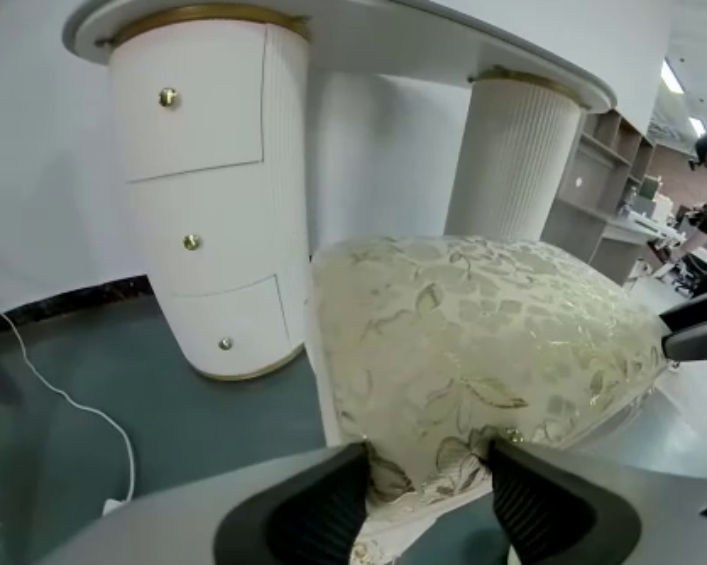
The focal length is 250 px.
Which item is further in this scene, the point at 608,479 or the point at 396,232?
the point at 396,232

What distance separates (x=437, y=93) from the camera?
0.783m

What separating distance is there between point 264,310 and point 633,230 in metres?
1.516

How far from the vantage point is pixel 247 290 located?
21.07 inches

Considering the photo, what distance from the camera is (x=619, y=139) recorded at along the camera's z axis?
85.9cm

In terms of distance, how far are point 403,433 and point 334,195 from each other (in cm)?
92.0

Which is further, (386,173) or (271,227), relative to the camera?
(386,173)

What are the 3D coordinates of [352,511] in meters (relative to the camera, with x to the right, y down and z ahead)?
(-0.006, 0.093, 0.083)

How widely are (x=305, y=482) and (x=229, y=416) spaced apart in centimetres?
56.5

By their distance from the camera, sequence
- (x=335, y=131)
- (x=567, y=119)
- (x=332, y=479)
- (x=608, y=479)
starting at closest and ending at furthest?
(x=608, y=479) < (x=332, y=479) < (x=567, y=119) < (x=335, y=131)

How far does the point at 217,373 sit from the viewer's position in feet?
1.941

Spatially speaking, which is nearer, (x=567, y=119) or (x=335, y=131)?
(x=567, y=119)

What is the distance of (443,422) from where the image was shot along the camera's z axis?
0.310ft

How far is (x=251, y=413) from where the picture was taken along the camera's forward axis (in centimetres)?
52.4

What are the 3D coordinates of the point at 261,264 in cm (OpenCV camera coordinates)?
(-18.7, -3.7, 53.4)

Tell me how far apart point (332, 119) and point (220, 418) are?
885 mm

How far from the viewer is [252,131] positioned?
0.411 meters

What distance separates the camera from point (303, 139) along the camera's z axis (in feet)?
1.744

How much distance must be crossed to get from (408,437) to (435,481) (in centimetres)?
2.3

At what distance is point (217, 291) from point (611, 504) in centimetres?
58.3

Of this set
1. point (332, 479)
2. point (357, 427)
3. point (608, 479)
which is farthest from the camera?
point (357, 427)

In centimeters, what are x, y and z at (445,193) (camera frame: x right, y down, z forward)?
(36.1, -37.6, 98.8)

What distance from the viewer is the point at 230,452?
1.459ft
